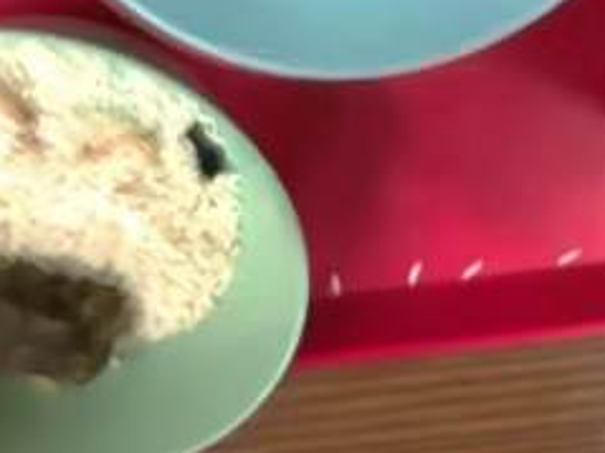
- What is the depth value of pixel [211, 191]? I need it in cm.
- about 20 centimeters
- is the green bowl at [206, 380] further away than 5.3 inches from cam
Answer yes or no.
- yes
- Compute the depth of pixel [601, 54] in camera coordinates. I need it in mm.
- about 207 millimeters
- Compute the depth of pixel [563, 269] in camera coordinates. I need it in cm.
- about 24 centimeters
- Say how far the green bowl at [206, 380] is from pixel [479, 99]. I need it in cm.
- about 10 centimeters
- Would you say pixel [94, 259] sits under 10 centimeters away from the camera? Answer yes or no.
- no
